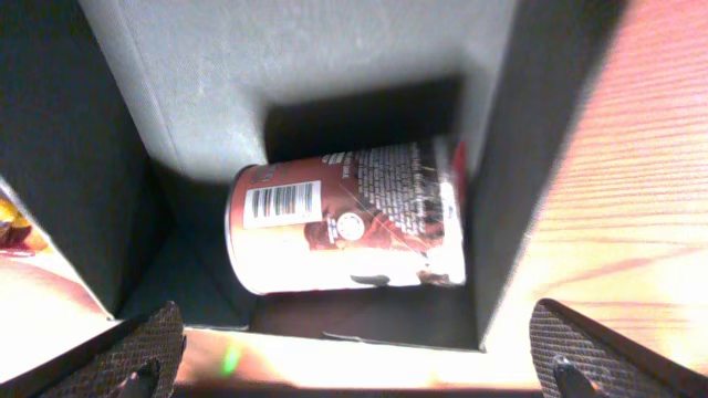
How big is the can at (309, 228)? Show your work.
Actual size ≈ 10.1 cm
Edge pixels: (227, 238), (458, 210)
Size in pixels = √((458 − 227)² + (238 − 210)²) = 233 px
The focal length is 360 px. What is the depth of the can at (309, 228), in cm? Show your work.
Distance from the camera = focal length × actual size ÷ size in pixels = 360 × 10.1 ÷ 233 = 15.6 cm
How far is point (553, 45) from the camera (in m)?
0.109
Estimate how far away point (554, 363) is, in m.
0.084
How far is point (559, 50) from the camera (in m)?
0.105
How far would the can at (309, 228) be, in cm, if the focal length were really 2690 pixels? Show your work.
Distance from the camera = focal length × actual size ÷ size in pixels = 2690 × 10.1 ÷ 233 = 116.6 cm
